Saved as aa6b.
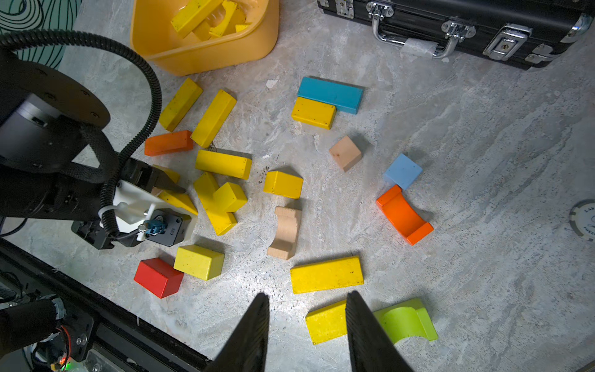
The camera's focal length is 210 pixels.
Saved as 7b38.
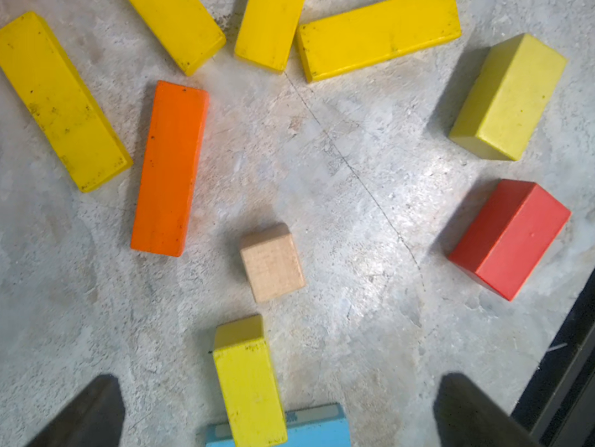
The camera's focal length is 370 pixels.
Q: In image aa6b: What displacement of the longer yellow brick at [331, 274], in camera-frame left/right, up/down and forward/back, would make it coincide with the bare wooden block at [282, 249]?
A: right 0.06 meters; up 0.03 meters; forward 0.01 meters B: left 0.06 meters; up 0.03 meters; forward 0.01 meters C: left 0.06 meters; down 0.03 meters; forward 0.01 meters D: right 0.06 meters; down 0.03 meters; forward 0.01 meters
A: B
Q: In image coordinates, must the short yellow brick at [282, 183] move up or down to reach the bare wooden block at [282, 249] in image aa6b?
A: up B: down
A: B
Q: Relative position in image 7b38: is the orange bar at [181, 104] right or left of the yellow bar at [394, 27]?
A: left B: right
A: A
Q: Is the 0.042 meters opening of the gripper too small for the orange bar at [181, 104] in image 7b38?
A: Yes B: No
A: B
